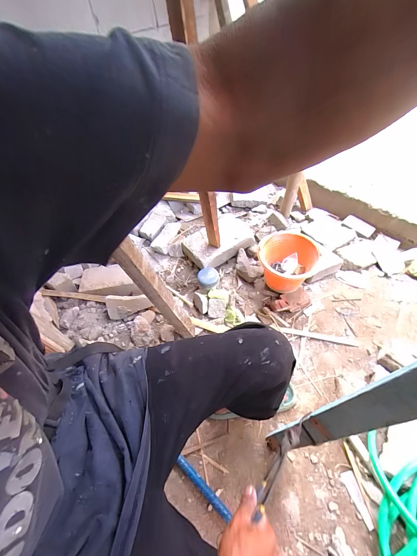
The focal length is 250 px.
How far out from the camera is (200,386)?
0.389 metres

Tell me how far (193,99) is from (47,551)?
523mm

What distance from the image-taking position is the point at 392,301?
106.9 centimetres

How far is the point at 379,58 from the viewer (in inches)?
4.10

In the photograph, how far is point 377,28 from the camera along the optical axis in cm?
9.7

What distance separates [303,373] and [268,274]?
0.389 meters

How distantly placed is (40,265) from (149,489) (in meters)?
0.363

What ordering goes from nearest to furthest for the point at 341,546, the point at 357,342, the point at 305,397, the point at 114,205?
1. the point at 114,205
2. the point at 341,546
3. the point at 305,397
4. the point at 357,342

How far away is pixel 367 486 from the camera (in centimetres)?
68.7

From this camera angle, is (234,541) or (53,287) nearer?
(234,541)

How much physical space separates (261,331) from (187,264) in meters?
0.874

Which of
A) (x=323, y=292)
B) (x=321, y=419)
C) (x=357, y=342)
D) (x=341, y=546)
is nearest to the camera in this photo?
(x=321, y=419)

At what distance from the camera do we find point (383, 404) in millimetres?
288

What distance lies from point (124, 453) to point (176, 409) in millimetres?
101

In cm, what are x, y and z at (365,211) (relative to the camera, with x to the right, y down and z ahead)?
(81.7, -34.8, 128.5)

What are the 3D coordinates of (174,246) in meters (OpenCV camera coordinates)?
(-0.168, -0.156, 1.221)

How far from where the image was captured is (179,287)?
116.5 centimetres

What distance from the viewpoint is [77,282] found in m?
1.144

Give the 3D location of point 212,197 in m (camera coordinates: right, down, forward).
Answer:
(0.017, -0.310, 0.950)

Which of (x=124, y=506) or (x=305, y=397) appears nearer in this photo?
(x=124, y=506)

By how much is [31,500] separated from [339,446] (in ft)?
2.698

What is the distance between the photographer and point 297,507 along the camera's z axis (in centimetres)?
65.3

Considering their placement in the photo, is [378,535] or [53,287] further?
[53,287]
